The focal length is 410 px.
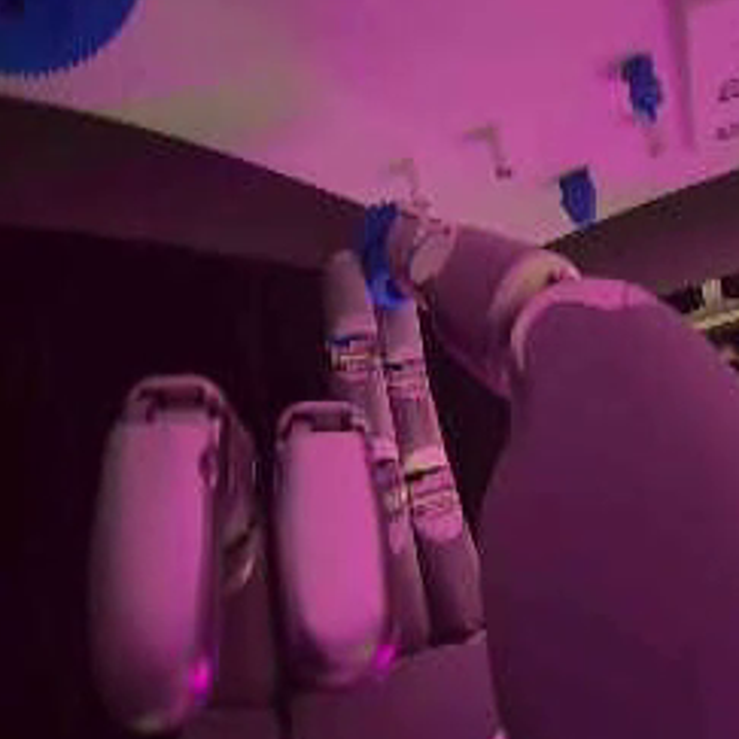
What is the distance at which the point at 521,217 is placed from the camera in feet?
0.83

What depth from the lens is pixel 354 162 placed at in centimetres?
18.1

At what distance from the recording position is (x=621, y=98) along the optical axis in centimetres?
14.5

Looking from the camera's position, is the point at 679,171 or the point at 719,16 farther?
the point at 679,171

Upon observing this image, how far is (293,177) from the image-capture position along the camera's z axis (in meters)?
0.19

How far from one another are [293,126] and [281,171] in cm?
2.8

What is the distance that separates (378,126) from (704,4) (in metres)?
0.13

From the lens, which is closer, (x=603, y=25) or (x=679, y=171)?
(x=603, y=25)

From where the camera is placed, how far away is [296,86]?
134mm

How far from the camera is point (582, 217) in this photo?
201 millimetres

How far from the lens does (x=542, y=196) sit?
228 mm

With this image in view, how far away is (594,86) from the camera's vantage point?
0.457 ft

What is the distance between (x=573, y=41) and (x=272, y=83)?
10.5cm

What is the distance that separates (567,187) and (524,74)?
8.7 centimetres

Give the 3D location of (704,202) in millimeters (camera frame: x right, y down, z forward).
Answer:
(248, -112, 234)

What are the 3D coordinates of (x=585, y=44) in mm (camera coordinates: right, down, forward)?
(71, -98, 118)

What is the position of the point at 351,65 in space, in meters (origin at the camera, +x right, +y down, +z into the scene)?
(-0.011, -0.081, 0.128)

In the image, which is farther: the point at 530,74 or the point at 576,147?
the point at 576,147

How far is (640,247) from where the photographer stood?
328 mm

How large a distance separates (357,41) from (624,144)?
15.0cm

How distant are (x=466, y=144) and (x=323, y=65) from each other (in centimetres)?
7.8

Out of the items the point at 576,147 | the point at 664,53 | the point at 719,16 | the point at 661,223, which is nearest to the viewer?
the point at 719,16

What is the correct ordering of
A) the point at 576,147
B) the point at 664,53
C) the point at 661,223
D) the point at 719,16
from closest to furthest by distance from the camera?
1. the point at 719,16
2. the point at 664,53
3. the point at 576,147
4. the point at 661,223
